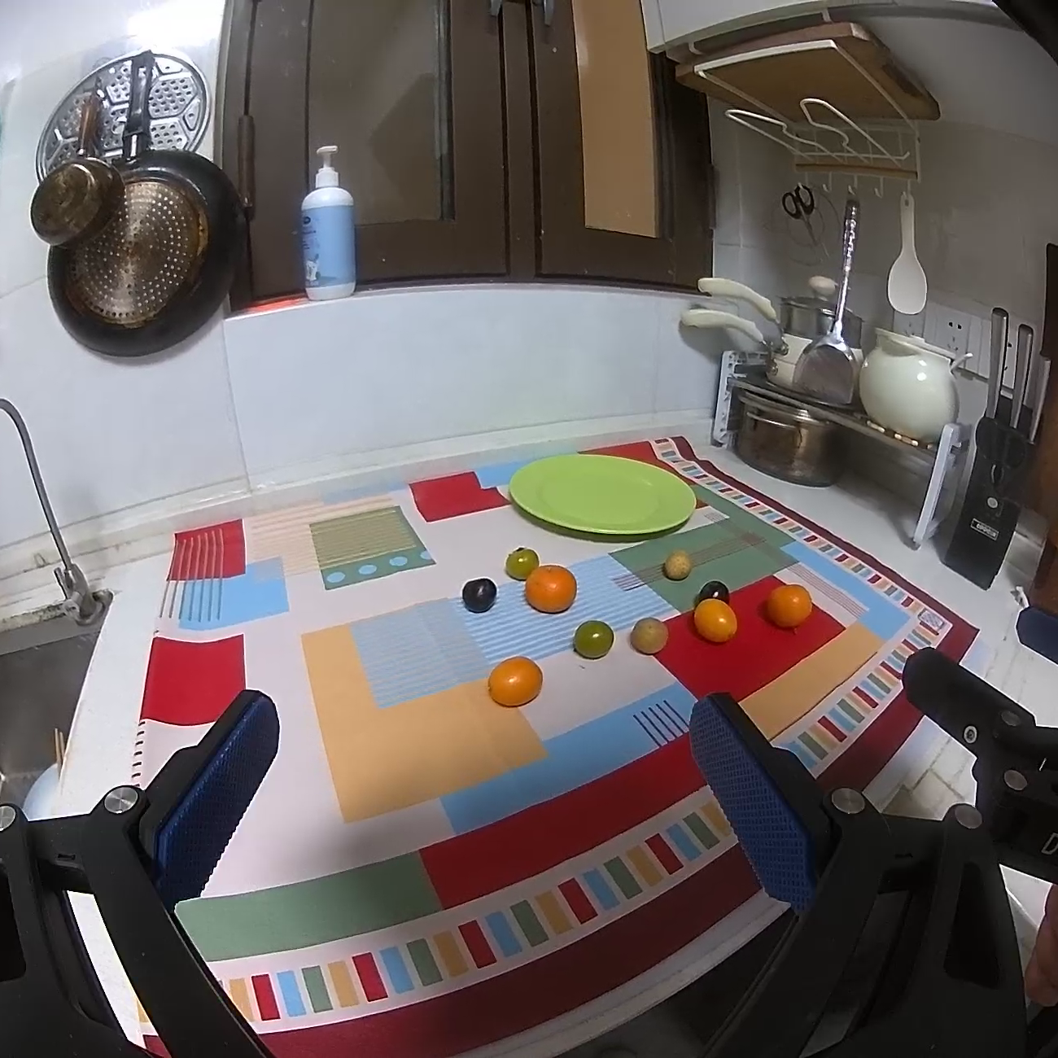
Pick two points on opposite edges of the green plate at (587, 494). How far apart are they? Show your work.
True size ≈ 21.9 cm
Opposite edges: (508, 488), (695, 500)
Apparent size = sqrt((695 - 508)^2 + (500 - 488)^2) = 187 px
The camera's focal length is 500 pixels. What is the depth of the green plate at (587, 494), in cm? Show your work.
Depth = focal length * true size / apparent size = 500 * 21.9 / 187 = 58.6 cm
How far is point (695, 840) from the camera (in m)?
0.220
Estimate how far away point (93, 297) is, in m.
0.332
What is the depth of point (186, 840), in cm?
6.2
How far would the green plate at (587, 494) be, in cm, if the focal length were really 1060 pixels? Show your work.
Depth = focal length * true size / apparent size = 1060 * 21.9 / 187 = 124.1 cm
